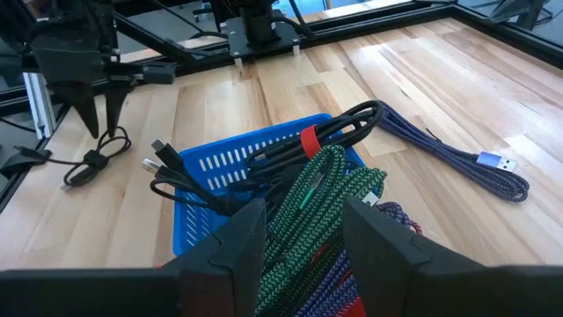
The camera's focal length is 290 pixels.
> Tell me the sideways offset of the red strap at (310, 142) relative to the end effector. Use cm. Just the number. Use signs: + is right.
+1.4
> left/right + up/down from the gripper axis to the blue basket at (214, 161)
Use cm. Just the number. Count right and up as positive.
[-7.4, -4.2]
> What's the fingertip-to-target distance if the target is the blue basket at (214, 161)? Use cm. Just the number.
18.1
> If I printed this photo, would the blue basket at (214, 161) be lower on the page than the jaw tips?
no
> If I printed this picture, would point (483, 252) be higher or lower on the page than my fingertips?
lower
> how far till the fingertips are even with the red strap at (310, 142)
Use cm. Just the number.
12.8
